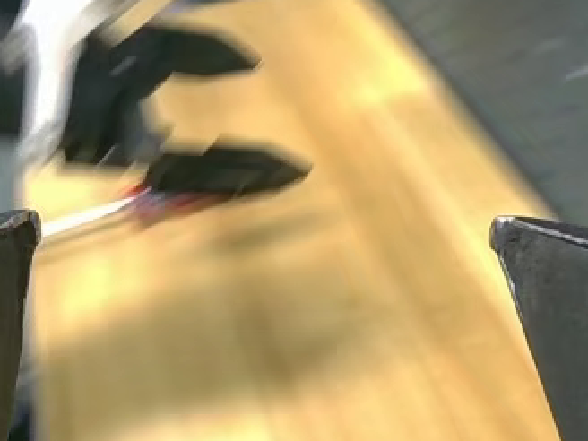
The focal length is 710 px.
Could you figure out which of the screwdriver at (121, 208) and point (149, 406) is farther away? I think the screwdriver at (121, 208).
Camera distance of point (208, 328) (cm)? Estimated at 36.8 cm.
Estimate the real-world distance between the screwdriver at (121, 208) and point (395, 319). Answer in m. 0.170 m
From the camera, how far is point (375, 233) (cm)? Depth: 41.2 cm.
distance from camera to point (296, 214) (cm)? Approximately 42.2 cm.
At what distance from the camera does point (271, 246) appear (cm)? I'd estimate 40.5 cm.
